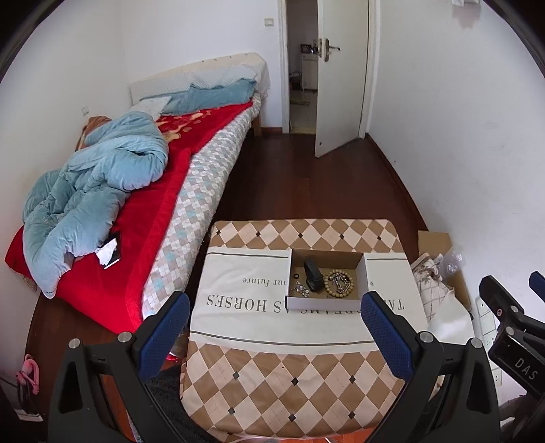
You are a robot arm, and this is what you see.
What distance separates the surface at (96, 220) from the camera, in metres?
0.508 m.

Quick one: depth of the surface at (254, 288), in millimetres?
494 mm.

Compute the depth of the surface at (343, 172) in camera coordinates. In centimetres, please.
161.7 cm.

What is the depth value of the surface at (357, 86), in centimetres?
156.0 cm.

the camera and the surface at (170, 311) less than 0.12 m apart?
Yes.

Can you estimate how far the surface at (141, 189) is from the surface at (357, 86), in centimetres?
201.8 cm.

